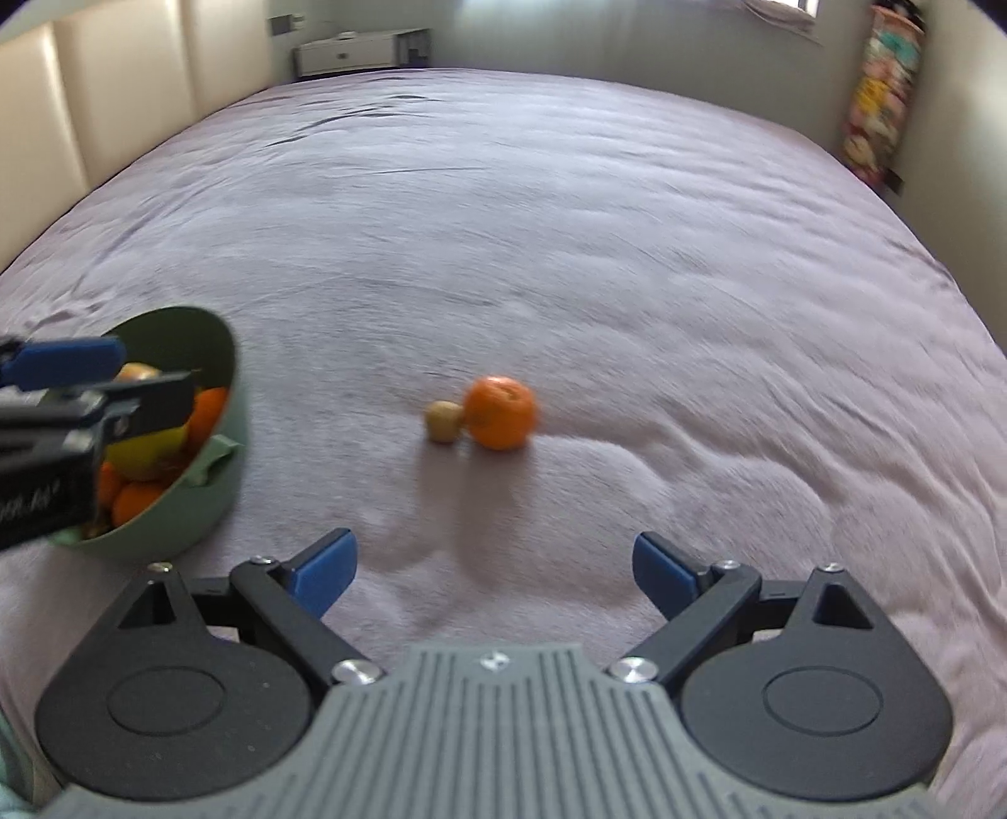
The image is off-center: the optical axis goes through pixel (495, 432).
Provide the 3D position vector of the kiwi in the camera's frame, axes x forward, y left, z up, in m.
(0.302, 0.034, 0.000)
